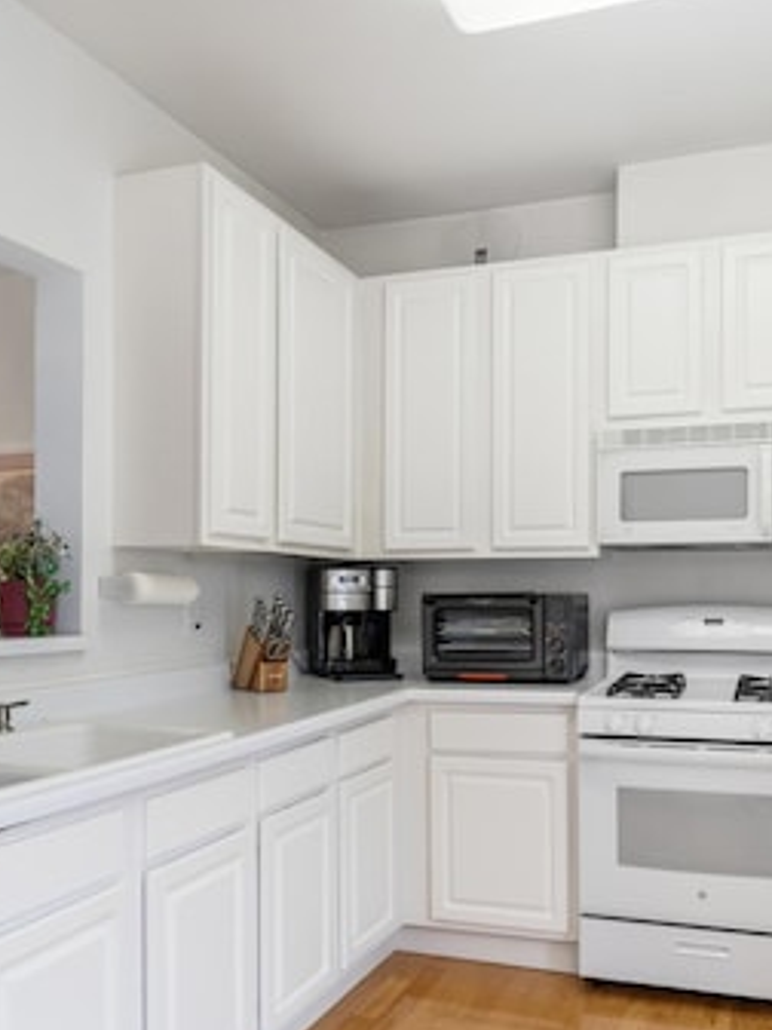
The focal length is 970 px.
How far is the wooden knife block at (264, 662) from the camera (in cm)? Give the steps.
Edge pixels: (253, 632), (253, 693)
Real span: about 19.6 cm
Apparent span = 693 - 632 = 61 px
Distance from the camera = focal length * real span / apparent span = 970 * 19.6 / 61 = 311.7 cm
